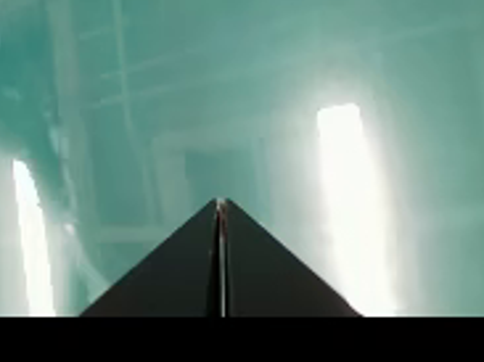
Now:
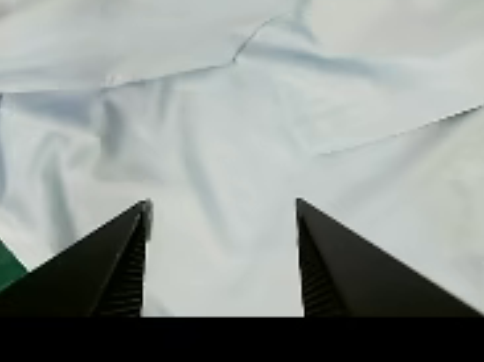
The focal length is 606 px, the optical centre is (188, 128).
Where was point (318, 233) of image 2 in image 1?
on the gripper
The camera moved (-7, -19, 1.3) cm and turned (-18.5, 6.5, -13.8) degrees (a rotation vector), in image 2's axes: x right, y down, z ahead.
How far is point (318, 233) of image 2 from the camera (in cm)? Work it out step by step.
Match in image 1: it moves with the camera, so can't triangulate
Depth: about 15.8 cm
